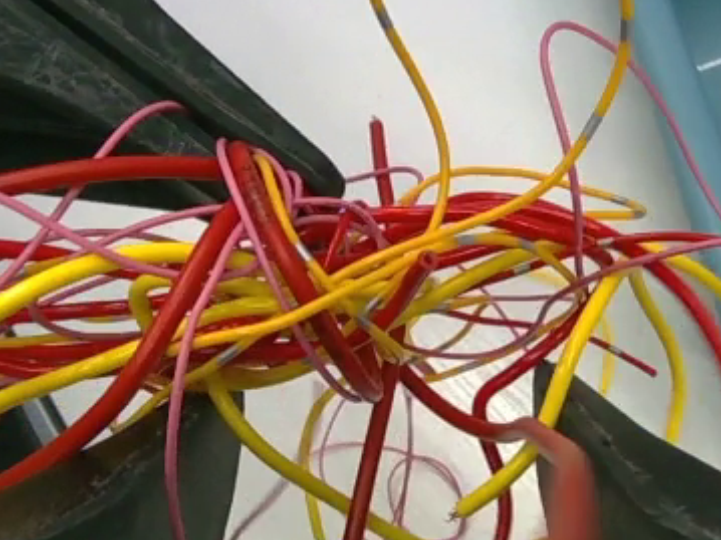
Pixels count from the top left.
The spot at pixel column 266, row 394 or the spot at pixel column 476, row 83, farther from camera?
spot at pixel column 476, row 83
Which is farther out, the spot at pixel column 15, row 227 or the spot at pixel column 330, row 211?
spot at pixel column 15, row 227
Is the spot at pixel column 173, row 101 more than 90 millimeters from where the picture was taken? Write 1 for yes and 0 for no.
1
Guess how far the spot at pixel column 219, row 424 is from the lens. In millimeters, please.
130
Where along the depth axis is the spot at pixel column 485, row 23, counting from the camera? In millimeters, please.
479
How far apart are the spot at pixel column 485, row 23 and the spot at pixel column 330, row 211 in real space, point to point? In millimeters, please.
383
